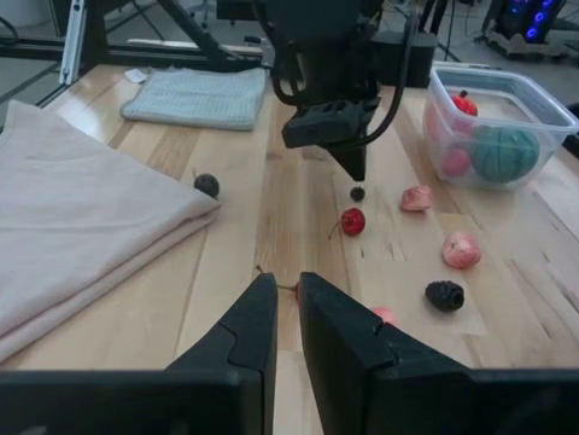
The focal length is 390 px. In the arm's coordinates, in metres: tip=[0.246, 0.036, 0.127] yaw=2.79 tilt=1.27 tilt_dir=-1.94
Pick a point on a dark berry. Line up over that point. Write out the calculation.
Dark berry: pixel (445, 295)
Going straight down, the gripper lands: below the image
Error right in the image ≈ 0.142 m
Error up in the image ≈ 0.117 m
Image right, in the arm's axes = (cos(yaw), sin(yaw)) = (cos(2.79), sin(2.79)) = (-0.939, 0.344)
Image up, in the arm's axes = (-sin(yaw), cos(yaw)) = (-0.344, -0.939)
Move = error right × image right + error up × image up = 0.142 × (-0.939, 0.344) + 0.117 × (-0.344, -0.939) = (-0.174, -0.061) m
Goal = tip + move = (0.246, 0.036) + (-0.174, -0.061) = (0.072, -0.025) m
Length of the move = √((-0.174)² + (-0.061)²) = 0.184 m
Lined up before moving (within 0.02 m)? 0.184 ≥ 0.02, so no
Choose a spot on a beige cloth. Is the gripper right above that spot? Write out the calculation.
Beige cloth: pixel (64, 215)
Going straight down, the gripper lands: below the image
Error right in the image ≈ -0.167 m
Error up in the image ≈ 0.202 m
Image right, in the arm's axes = (cos(yaw), sin(yaw)) = (cos(2.79), sin(2.79)) = (-0.939, 0.344)
Image up, in the arm's axes = (-sin(yaw), cos(yaw)) = (-0.344, -0.939)
Move = error right × image right + error up × image up = -0.167 × (-0.939, 0.344) + 0.202 × (-0.344, -0.939) = (0.087, -0.247) m
Goal = tip + move = (0.246, 0.036) + (0.087, -0.247) = (0.333, -0.211) m
Length of the move = √(0.087² + (-0.247)²) = 0.262 m
Lined up (within 0.02 m)? 0.262 ≥ 0.02, so no
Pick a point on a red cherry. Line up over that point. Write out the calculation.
Red cherry: pixel (351, 219)
Going straight down, the gripper lands: below the image
Error right in the image ≈ 0.090 m
Error up in the image ≈ 0.205 m
Image right, in the arm's axes = (cos(yaw), sin(yaw)) = (cos(2.79), sin(2.79)) = (-0.939, 0.344)
Image up, in the arm's axes = (-sin(yaw), cos(yaw)) = (-0.344, -0.939)
Move = error right × image right + error up × image up = 0.090 × (-0.939, 0.344) + 0.205 × (-0.344, -0.939) = (-0.155, -0.162) m
Goal = tip + move = (0.246, 0.036) + (-0.155, -0.162) = (0.091, -0.126) m
Length of the move = √((-0.155)² + (-0.162)²) = 0.224 m
Lined up before moving (within 0.02 m)? 0.224 ≥ 0.02, so no
